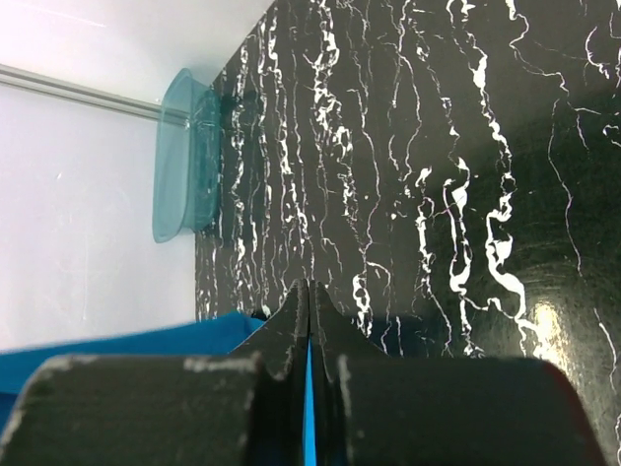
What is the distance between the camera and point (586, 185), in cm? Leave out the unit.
26.5
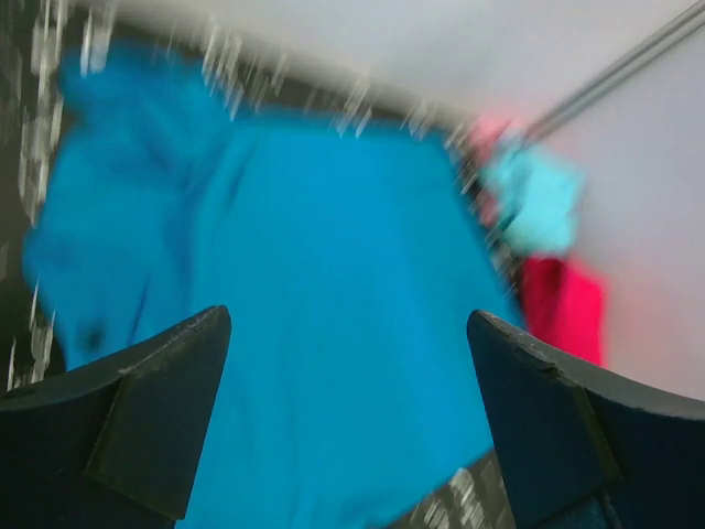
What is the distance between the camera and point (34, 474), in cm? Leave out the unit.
6.1
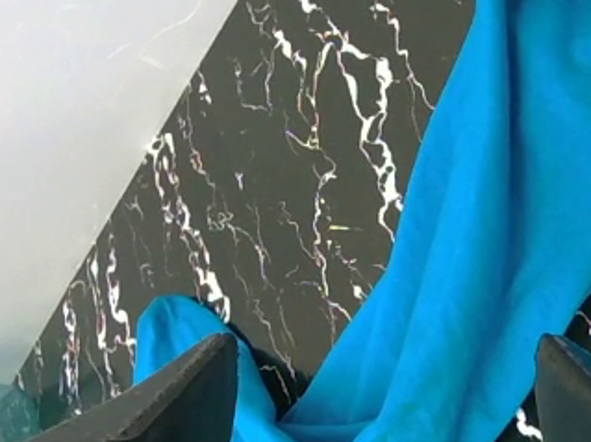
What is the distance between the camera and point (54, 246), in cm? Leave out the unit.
75.2
